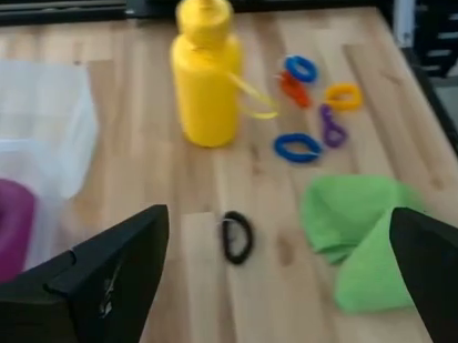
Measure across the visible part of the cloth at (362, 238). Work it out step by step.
Actual size ≈ 13.0 cm
Edge pixels: (362, 175), (362, 311)
Size in pixels = 311 − 175 = 136 px
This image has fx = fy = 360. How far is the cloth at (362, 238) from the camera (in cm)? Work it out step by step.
Distance = focal length × actual size / size in pixels = 360 × 13.0 / 136 = 34.4 cm
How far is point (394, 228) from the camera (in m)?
0.106
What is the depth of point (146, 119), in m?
0.474
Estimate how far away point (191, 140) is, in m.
0.460
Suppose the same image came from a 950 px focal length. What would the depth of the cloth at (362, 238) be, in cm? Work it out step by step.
Distance = focal length × actual size / size in pixels = 950 × 13.0 / 136 = 90.8 cm
